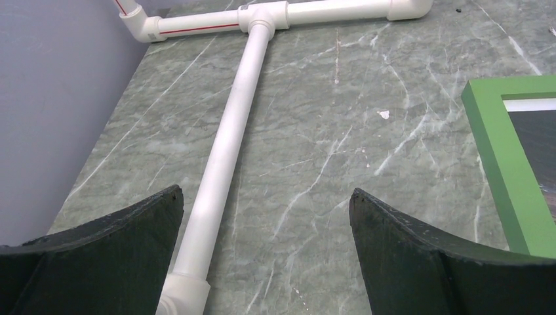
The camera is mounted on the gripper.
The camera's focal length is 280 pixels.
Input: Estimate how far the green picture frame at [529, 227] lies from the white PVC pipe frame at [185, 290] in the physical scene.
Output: 0.231 m
